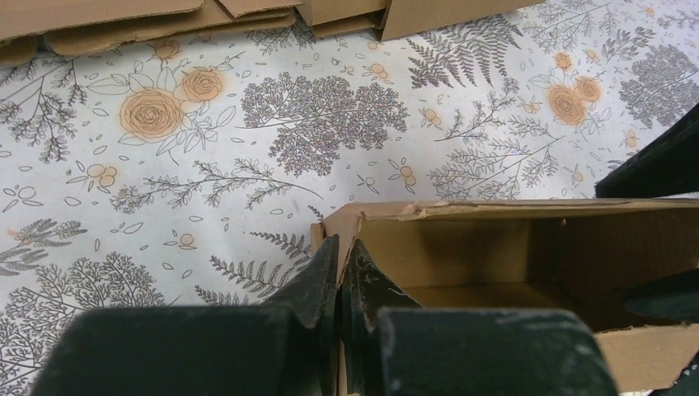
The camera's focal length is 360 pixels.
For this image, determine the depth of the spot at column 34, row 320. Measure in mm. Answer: About 190 millimeters.
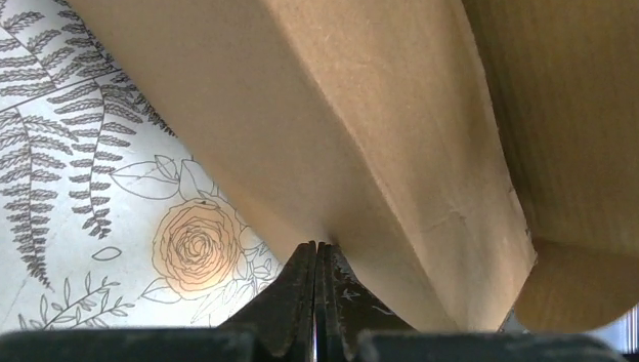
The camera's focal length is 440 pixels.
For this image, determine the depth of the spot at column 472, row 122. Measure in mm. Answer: About 126 millimeters.
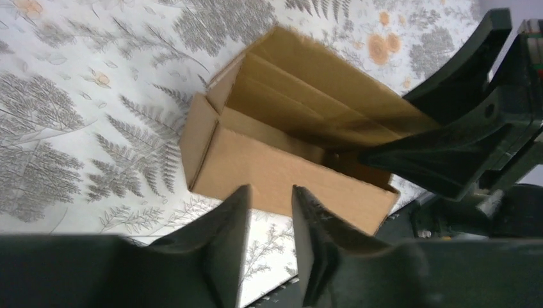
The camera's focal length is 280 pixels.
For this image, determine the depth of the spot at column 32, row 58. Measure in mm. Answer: About 202 millimeters.
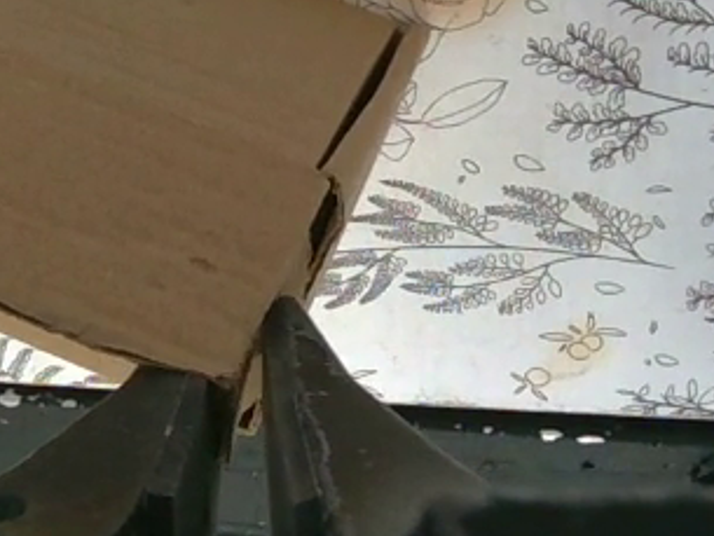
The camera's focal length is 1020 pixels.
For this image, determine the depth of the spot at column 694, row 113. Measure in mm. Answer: About 227 millimeters.
